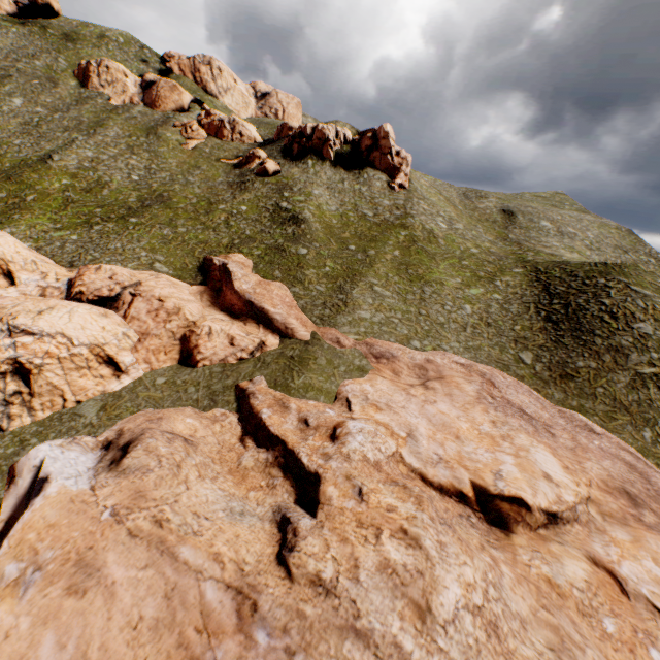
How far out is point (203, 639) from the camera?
10828 mm

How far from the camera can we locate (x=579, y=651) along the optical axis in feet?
41.6

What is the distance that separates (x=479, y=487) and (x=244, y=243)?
121 ft

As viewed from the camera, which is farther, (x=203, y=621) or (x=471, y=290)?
(x=471, y=290)

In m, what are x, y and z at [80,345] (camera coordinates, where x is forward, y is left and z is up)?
(24.09, 18.18, -1.17)

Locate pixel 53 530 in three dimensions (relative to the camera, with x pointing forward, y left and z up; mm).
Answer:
(12391, 10397, -7531)

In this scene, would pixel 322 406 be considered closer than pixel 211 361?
Yes

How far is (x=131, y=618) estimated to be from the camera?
11023mm

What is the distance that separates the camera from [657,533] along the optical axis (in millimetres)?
17406

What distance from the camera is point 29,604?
10703 mm

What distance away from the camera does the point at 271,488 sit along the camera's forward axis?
55.4 feet

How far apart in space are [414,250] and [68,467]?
4033cm

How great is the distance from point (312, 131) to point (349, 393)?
53.9m

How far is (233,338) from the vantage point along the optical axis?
91.8 ft

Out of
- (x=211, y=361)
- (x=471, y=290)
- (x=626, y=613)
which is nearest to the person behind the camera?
(x=626, y=613)

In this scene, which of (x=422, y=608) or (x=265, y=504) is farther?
(x=265, y=504)

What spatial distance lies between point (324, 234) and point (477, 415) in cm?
3073

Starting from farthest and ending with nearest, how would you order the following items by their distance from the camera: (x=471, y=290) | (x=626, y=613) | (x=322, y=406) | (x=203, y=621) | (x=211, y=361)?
(x=471, y=290)
(x=211, y=361)
(x=322, y=406)
(x=626, y=613)
(x=203, y=621)

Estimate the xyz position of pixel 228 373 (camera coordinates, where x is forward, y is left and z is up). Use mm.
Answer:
(26531, 8167, -3524)

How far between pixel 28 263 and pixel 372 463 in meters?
36.7

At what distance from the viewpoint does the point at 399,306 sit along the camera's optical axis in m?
34.2

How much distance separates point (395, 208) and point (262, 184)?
21784mm

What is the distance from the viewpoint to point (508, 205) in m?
68.6
